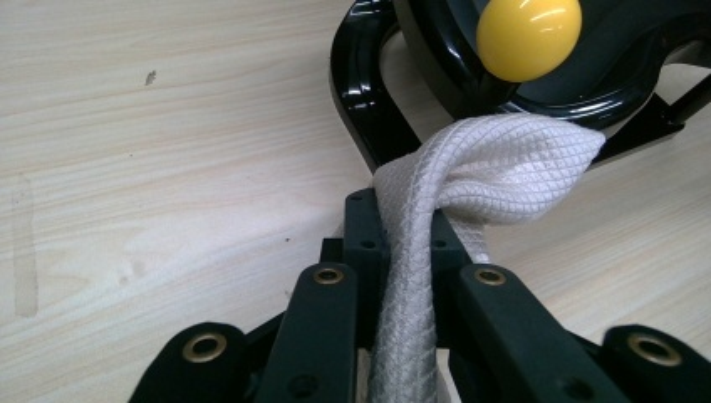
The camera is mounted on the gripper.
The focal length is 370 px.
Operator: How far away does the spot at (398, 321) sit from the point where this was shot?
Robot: Maybe 7.6 cm.
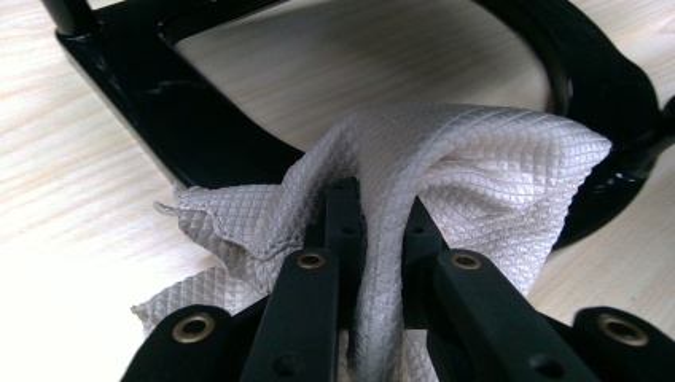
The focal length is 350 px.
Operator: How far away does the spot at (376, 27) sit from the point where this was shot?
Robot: Maybe 20.6 cm.
